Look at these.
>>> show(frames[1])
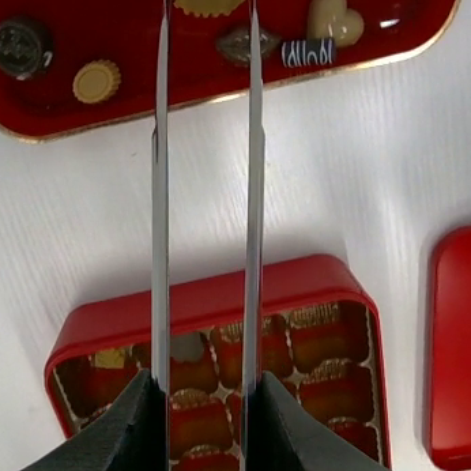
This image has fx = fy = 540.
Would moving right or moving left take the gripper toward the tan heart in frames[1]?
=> Right
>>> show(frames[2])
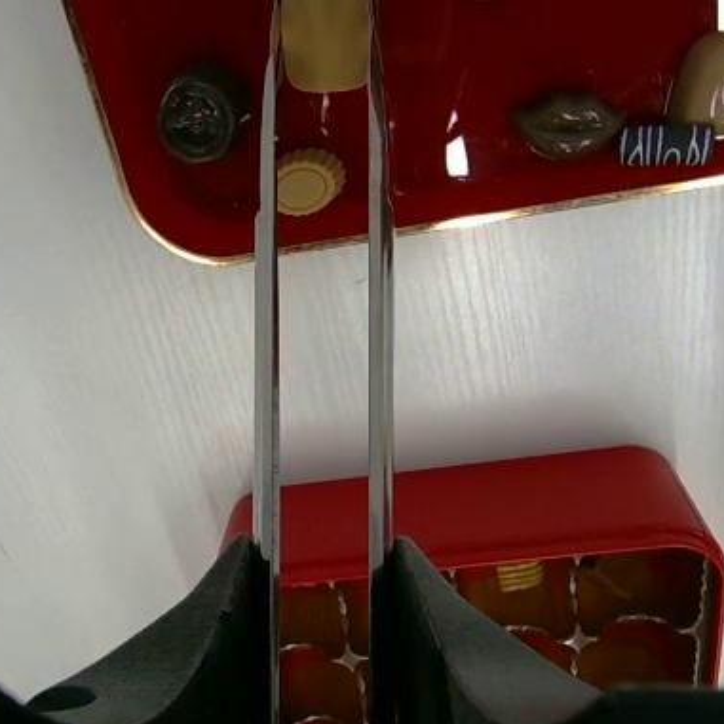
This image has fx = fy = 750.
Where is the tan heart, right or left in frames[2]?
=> Right
